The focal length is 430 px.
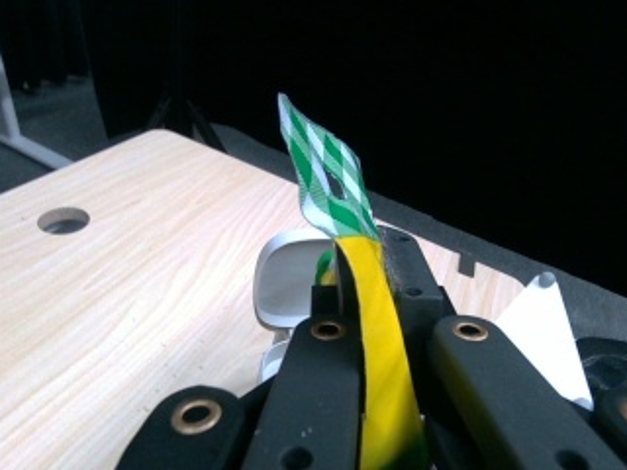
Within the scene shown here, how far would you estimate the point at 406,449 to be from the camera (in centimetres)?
6.4

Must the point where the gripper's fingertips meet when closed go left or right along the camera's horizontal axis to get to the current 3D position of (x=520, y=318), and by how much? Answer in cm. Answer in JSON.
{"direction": "right", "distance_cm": 6.7}

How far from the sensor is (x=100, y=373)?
351 mm

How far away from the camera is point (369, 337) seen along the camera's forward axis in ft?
0.230

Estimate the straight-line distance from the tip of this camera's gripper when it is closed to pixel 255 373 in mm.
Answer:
295

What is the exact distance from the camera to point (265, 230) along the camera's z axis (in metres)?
0.531

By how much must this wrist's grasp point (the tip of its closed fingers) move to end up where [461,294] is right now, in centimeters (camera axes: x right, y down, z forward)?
(16.4, 6.5, 39.4)

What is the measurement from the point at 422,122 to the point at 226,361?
1.036 meters

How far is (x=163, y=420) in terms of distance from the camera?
0.188 ft

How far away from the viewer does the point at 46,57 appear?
2.086 meters

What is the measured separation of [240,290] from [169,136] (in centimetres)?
33.2

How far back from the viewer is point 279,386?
0.061 m

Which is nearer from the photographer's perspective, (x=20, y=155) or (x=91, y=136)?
(x=20, y=155)

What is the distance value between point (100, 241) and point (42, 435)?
0.689ft

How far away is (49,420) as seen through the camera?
31.7 centimetres

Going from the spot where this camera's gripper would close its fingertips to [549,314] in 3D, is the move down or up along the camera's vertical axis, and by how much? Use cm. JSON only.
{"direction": "down", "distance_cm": 2.4}

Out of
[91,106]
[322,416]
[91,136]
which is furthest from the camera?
[91,106]

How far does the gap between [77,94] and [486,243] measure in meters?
2.013

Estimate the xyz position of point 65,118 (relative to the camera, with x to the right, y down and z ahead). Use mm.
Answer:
(-1087, -512, 1918)

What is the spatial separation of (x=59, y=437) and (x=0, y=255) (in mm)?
211

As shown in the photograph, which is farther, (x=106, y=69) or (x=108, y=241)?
(x=106, y=69)

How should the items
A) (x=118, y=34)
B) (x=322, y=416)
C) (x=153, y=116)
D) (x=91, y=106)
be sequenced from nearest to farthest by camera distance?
(x=322, y=416), (x=118, y=34), (x=153, y=116), (x=91, y=106)

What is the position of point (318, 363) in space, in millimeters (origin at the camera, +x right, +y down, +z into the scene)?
(1, 20, 66)

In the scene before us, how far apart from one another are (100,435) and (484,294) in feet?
1.390

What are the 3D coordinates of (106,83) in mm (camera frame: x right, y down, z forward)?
(-708, -522, 1493)

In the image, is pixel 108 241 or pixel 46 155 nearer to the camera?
pixel 108 241

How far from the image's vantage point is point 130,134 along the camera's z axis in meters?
1.629
